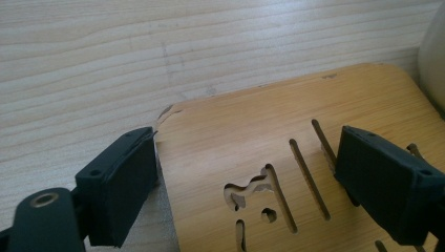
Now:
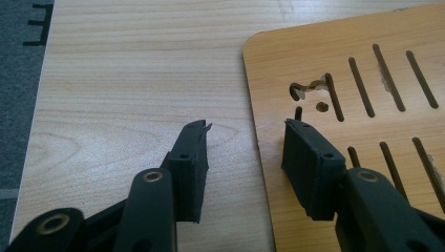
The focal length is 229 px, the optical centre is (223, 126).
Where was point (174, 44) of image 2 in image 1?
[15, 149]
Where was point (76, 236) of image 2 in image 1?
on the gripper
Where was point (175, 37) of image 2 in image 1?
[18, 138]
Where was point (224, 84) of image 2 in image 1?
hidden
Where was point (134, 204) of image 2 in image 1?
on the gripper
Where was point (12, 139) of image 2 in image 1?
out of view
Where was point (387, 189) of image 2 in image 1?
on the gripper
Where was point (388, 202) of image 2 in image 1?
on the gripper
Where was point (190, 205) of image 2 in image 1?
on the gripper
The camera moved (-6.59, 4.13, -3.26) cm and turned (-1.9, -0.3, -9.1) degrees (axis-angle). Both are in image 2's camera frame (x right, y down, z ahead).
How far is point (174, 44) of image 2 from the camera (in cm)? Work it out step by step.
In image 1: (15, 149)
Lens distortion: small
Corrected for the turn = (15, 149) rotated by (1.9, 0.3, 9.1) degrees = (17, 108)
Disparity in x = 17 − 174 = -157 px
Pixels from centre = 17 − 223 = -206 px
Depth = (focal length × move right − pixels from centre × move ahead) ÷ disparity = (229 × (-6.59) − (-206) × (-3.26)) ÷ (-157) = (-1509.11 − 671.56) ÷ (-157) = -2180.67 ÷ (-157) = 13.9 cm
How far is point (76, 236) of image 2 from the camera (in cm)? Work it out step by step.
In image 1: it moves with the camera, so can't triangulate
Estimated depth ≈ 5.0 cm
